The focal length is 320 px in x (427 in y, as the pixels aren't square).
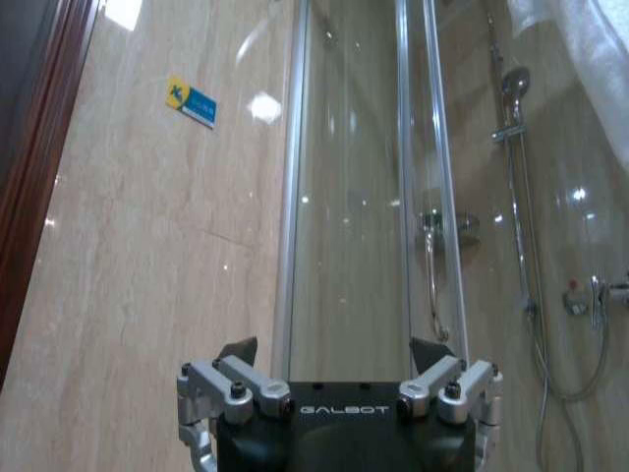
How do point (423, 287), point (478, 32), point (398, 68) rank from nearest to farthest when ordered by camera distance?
point (423, 287) < point (398, 68) < point (478, 32)

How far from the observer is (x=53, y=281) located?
549 mm

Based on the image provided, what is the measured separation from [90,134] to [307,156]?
0.520m

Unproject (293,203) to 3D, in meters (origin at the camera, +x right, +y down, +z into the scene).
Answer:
(-0.070, -0.080, 0.907)

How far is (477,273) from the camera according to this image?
1.295m

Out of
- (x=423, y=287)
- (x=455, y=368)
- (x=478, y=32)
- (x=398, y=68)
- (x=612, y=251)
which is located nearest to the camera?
(x=455, y=368)

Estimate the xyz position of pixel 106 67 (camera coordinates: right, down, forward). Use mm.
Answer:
(-444, -273, 668)

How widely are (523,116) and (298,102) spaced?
930 mm

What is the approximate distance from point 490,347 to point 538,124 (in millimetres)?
672

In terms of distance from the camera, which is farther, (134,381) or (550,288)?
(550,288)

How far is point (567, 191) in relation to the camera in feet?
3.728

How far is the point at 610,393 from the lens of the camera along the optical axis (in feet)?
3.059

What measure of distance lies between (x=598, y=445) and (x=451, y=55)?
1.343 meters

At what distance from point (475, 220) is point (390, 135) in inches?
31.25

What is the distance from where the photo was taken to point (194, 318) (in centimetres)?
69.5

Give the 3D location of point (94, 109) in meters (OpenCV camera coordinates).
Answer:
(-0.449, -0.197, 0.639)

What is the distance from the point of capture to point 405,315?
592 millimetres

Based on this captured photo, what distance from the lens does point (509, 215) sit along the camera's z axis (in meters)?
1.245

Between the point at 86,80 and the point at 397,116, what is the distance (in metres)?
0.648

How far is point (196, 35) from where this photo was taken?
0.822 m

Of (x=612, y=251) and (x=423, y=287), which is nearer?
(x=423, y=287)

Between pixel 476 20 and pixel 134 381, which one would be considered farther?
pixel 476 20

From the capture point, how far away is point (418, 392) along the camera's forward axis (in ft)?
0.409
